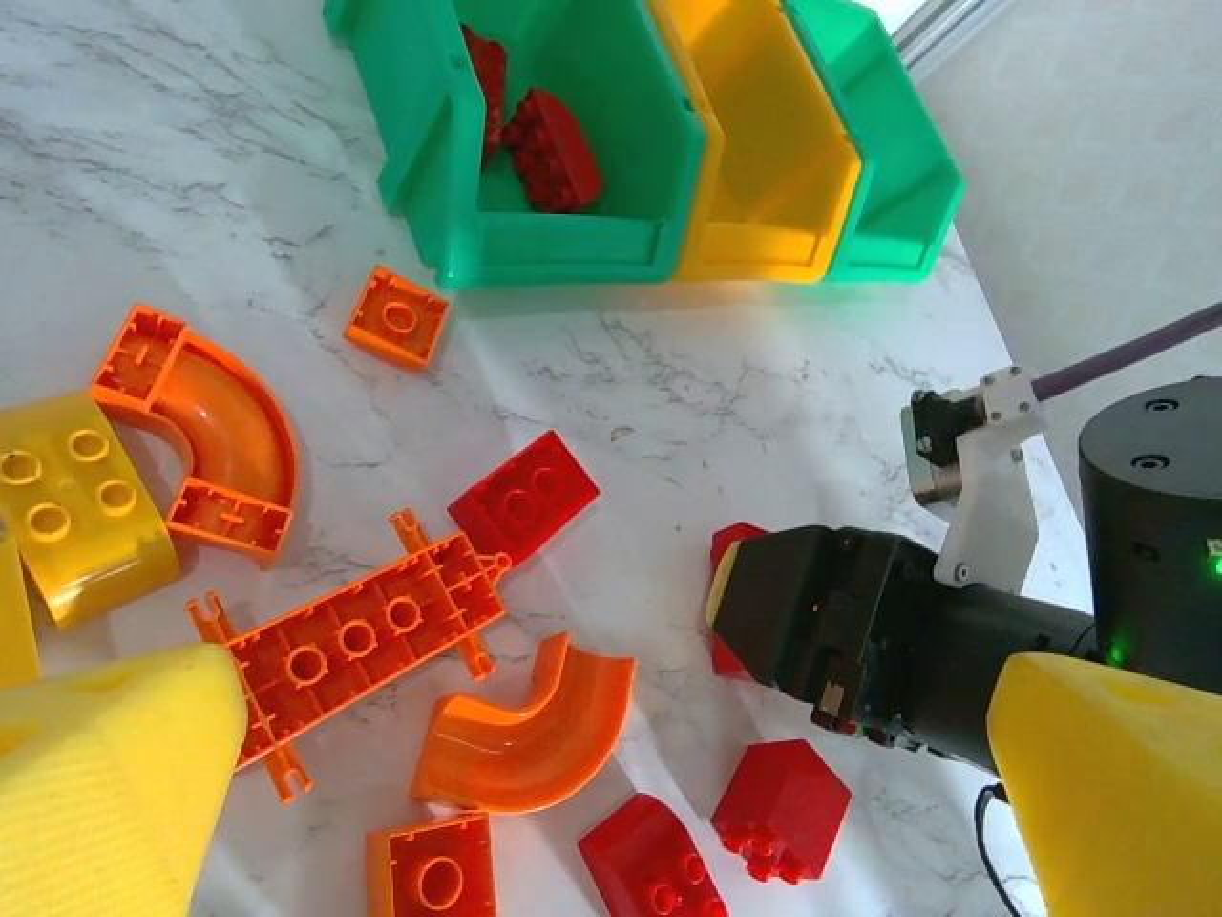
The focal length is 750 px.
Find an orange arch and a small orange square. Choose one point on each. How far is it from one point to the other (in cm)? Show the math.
Orange arch: at (493, 759), depth ≈ 24.2 cm
Small orange square: at (396, 323), depth ≈ 28.6 cm
Gap across the image ≈ 15.5 cm
Depth gap = 28.6 − 24.2 = 4.4 cm
Straight-line distance = √(gap across the image² + depth gap²) = √(15.5² + 4.4²) = 16.1 cm
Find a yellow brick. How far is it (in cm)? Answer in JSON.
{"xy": [79, 511], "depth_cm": 19.6}
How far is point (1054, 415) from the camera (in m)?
0.63
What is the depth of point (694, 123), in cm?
32.0
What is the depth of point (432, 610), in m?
0.24
